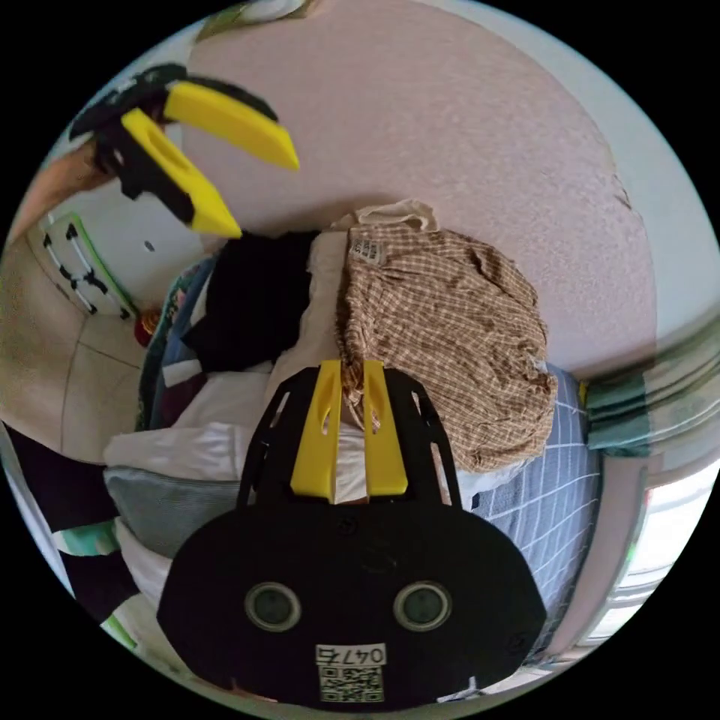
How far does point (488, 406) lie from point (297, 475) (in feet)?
1.01

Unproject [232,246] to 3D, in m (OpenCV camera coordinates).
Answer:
(-0.294, -0.266, 0.383)

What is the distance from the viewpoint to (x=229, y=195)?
0.29 meters

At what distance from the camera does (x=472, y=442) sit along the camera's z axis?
282 mm

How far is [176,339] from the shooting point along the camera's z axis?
0.34m

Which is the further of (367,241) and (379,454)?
(367,241)

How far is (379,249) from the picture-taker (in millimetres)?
285

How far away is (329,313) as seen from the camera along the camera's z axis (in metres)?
0.29

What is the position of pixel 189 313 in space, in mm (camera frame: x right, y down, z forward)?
(-369, -106, 356)

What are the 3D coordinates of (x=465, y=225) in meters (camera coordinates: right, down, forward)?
(0.202, -0.267, 0.327)

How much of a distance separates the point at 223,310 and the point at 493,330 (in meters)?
0.48

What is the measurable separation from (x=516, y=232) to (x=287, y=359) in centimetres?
49.6

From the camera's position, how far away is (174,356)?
33.5 centimetres

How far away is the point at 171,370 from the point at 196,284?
199 mm

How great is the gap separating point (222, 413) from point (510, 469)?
53.4cm

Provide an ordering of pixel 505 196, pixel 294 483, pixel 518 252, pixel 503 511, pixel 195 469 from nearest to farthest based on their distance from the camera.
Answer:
pixel 294 483 → pixel 195 469 → pixel 505 196 → pixel 518 252 → pixel 503 511

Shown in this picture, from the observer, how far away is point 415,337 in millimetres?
270

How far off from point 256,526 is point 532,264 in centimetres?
59.7

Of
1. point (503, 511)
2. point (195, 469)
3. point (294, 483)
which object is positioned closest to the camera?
point (294, 483)

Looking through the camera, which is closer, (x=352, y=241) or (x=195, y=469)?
(x=195, y=469)

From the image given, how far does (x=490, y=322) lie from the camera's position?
0.986 feet

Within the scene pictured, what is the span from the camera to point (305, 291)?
0.34 meters
